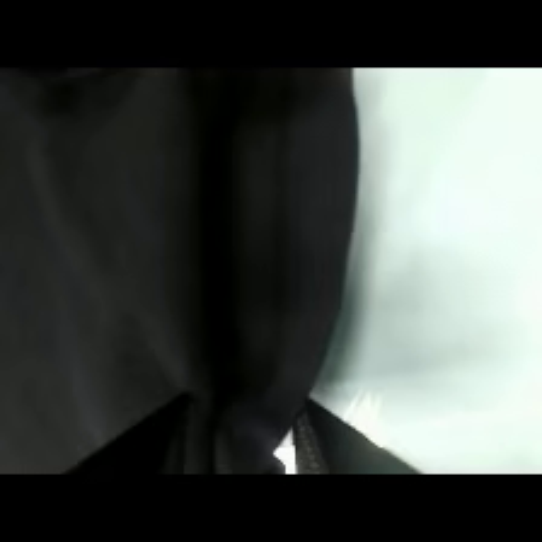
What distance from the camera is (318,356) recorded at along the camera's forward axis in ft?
0.562

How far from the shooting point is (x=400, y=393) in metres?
0.166

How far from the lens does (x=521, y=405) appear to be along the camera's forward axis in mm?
149

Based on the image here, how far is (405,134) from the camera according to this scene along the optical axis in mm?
129

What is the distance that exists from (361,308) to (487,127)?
0.056m

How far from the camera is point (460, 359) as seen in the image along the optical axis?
151 mm

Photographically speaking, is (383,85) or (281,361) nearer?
(383,85)

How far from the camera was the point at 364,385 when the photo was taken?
170 millimetres

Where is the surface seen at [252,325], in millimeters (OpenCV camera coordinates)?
(5, 8, 173)

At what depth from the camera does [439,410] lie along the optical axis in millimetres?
162

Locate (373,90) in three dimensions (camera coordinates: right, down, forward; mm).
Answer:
(32, -49, 128)

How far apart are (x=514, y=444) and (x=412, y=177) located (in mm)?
81

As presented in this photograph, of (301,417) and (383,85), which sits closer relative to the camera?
(383,85)

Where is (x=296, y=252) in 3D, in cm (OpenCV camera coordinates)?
(1.7, -1.4, 15.8)

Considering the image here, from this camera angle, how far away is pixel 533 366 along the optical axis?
0.142m

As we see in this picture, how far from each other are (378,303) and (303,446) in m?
0.055

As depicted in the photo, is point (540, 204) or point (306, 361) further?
point (306, 361)

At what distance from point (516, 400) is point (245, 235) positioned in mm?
87

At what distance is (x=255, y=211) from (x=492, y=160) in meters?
0.063

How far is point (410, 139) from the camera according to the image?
129mm

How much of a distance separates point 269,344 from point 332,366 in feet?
0.067
